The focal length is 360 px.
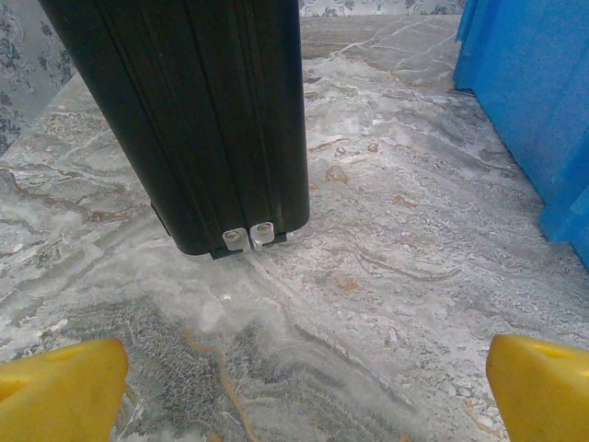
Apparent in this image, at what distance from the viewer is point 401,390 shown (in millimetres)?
144

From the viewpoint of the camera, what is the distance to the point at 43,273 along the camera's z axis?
18.9 cm

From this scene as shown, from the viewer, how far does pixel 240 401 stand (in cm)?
14.5

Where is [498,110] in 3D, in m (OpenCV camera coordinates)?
(0.127, -0.071, 0.229)

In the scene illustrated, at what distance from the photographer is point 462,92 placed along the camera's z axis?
0.27 m

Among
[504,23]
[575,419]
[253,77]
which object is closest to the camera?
[575,419]

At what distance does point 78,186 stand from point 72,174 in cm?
1.5

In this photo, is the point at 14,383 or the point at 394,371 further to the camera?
the point at 394,371

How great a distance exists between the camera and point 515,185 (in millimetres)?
207

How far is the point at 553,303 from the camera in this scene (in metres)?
0.16

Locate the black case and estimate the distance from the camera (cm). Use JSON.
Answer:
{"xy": [202, 120], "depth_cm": 11.3}

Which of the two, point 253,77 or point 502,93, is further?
point 502,93

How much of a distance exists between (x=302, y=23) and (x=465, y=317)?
1.034 feet

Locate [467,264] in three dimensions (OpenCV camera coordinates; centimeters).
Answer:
(8.3, 2.1, 17.7)

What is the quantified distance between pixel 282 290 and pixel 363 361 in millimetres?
49

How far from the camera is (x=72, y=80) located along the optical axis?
0.32 meters

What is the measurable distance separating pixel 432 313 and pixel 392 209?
6.3cm

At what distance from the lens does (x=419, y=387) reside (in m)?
0.14
